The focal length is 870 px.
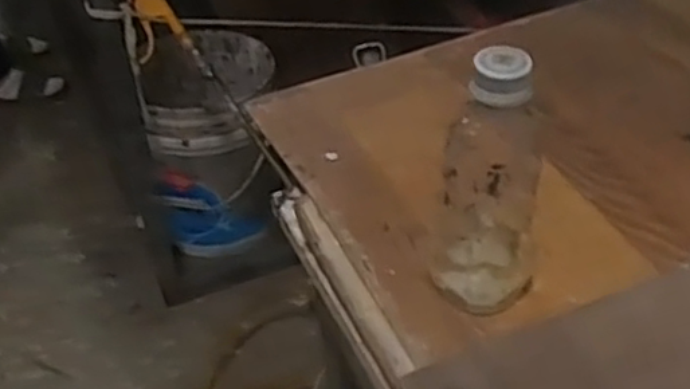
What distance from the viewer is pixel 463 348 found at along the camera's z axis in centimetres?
50.5

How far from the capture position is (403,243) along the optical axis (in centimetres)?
57.1

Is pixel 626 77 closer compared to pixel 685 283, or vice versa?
pixel 685 283

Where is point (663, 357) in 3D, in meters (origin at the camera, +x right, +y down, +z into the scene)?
(0.182, 0.093, 0.492)

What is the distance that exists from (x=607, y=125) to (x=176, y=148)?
37.36 inches

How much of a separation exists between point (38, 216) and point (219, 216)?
0.351m

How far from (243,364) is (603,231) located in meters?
1.023

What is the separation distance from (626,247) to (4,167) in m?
1.402

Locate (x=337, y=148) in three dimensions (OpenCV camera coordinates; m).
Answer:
(-0.006, -0.035, 0.659)

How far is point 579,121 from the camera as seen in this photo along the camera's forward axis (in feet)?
2.209

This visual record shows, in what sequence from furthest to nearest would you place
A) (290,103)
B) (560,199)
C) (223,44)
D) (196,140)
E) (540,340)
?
(223,44) > (196,140) > (290,103) > (560,199) > (540,340)

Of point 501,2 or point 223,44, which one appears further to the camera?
point 501,2

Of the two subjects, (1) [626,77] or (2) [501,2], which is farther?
(2) [501,2]

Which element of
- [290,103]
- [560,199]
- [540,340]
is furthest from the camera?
[290,103]

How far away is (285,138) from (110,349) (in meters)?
0.916

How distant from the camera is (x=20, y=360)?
4.813 ft

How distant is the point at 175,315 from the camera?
1.537 m

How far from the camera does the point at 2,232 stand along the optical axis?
1625mm

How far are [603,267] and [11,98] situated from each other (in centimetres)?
164.1

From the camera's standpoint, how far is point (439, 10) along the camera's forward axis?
1928mm

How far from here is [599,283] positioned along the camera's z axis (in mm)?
542

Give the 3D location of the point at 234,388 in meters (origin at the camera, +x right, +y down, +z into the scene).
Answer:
(-0.187, 0.328, 1.475)

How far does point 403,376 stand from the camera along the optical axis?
1.605 feet
